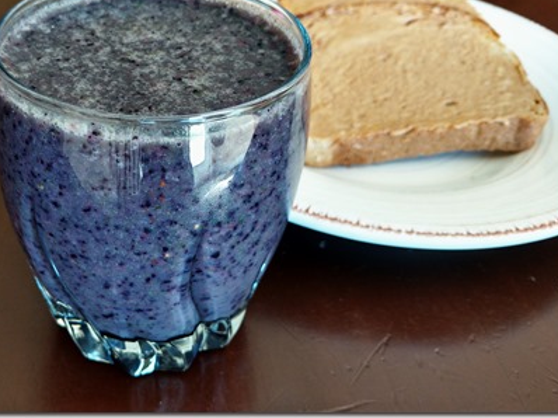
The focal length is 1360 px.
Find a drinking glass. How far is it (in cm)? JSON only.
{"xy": [149, 195], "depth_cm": 34.3}
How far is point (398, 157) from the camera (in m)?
0.50
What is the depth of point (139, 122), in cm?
33.4
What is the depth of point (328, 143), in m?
0.49
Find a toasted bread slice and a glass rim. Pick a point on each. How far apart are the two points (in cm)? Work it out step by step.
Toasted bread slice: at (414, 84), depth ≈ 53.0 cm
Glass rim: at (157, 118), depth ≈ 33.4 cm
Gap across the image ≈ 9.0 cm
Depth gap = 53.0 - 33.4 = 19.6 cm
Straight-line distance = √(gap across the image² + depth gap²) = √(9.0² + 19.6²) = 21.6 cm
